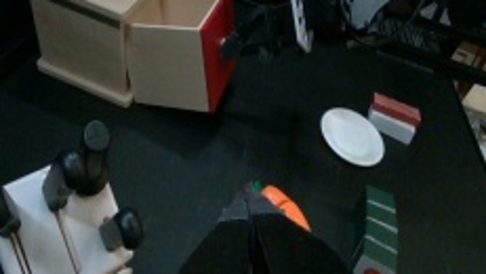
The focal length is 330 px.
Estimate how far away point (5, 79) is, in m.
0.422
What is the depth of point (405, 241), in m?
0.382
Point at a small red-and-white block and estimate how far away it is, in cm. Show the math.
Position in the image: (396, 114)
Opposite edges: (368, 107), (414, 127)
Span in the image = √((414 − 368)² + (127 − 107)²) = 50 px
Real span ≈ 6.9 cm
Depth = focal length × real span ÷ span in the image = 330 × 6.9 ÷ 50 = 45.5 cm
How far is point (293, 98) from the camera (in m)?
0.501
